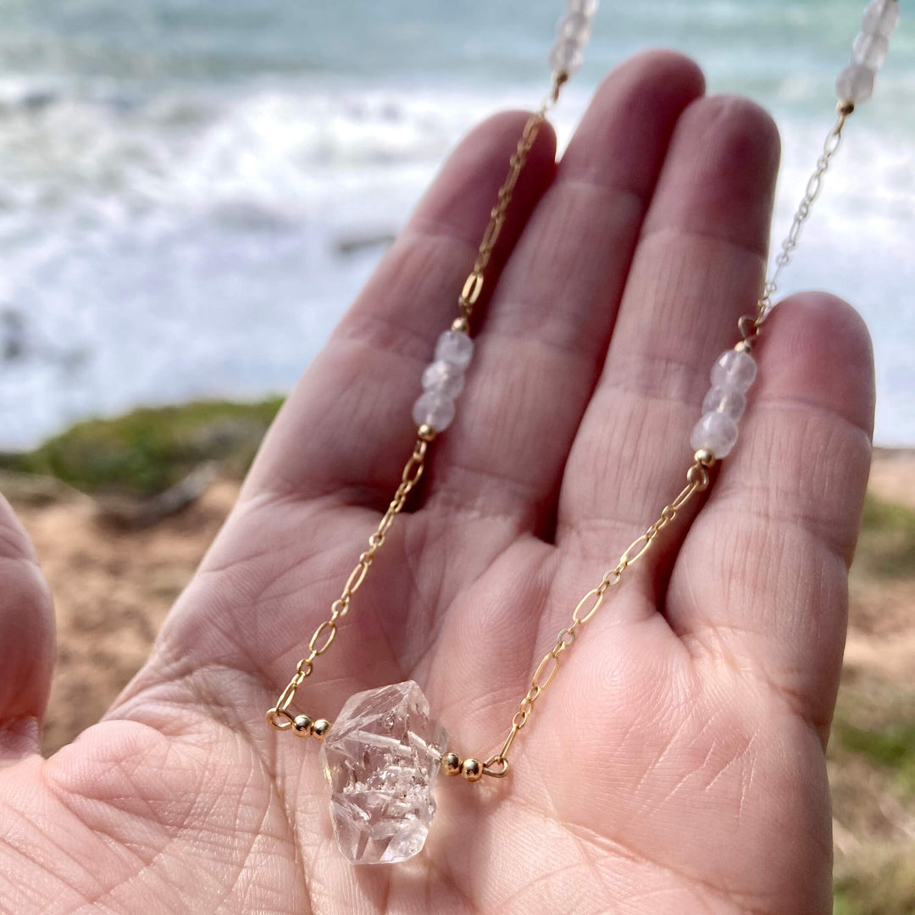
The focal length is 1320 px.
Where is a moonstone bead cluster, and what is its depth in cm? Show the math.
Pixel: (723, 402)
Edge pixels: (709, 450), (741, 350)
Apparent span = sqrt((741 - 709)^2 + (450 - 350)^2) = 105 px
Physical span ≈ 1.4 cm
Distance = focal length * physical span / apparent span = 1320 * 1.4 / 105 = 17.6 cm
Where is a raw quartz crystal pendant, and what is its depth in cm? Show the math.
Pixel: (384, 773)
Edge pixels: (374, 862), (395, 684)
Apparent span = sqrt((395 - 374)^2 + (862 - 684)^2) = 179 px
Physical span ≈ 2.2 cm
Distance = focal length * physical span / apparent span = 1320 * 2.2 / 179 = 16.2 cm
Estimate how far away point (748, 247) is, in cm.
19.1
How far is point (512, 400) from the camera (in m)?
0.19
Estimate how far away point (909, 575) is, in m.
0.26
